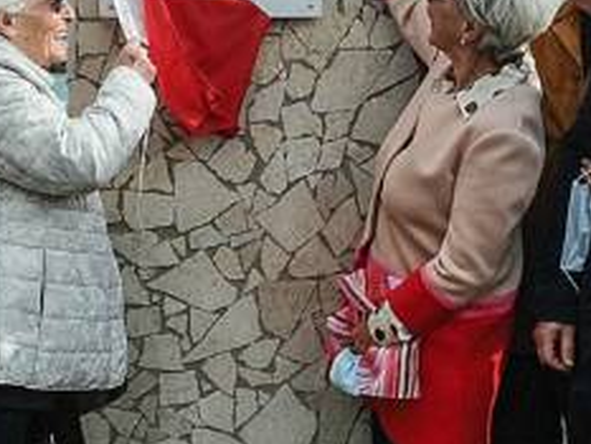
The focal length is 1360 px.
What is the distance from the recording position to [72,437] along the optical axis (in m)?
3.33

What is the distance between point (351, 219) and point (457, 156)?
2.05 feet

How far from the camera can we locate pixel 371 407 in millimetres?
3637

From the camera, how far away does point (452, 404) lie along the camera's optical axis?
11.1 feet

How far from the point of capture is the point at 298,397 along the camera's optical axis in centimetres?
389

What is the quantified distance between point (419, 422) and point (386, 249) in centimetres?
42

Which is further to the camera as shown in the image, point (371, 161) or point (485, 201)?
point (371, 161)

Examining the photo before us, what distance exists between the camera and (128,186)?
12.2 ft

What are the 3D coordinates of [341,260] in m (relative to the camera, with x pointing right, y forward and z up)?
(0.12, 3.84, -0.10)

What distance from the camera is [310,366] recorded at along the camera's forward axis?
12.7 feet

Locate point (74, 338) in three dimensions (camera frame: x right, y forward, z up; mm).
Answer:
(-518, 3190, -276)

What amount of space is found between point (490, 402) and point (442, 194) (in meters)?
0.52

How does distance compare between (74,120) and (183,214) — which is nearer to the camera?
(74,120)

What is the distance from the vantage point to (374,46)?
3.75 meters

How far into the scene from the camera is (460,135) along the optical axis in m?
3.24

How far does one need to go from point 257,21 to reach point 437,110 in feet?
2.00

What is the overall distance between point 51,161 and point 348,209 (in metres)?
1.04

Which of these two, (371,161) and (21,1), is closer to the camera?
(21,1)

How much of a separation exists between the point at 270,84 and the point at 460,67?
2.00 ft

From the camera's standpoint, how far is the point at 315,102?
376 cm

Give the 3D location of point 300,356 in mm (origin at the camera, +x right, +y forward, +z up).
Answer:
(9, 3876, -372)
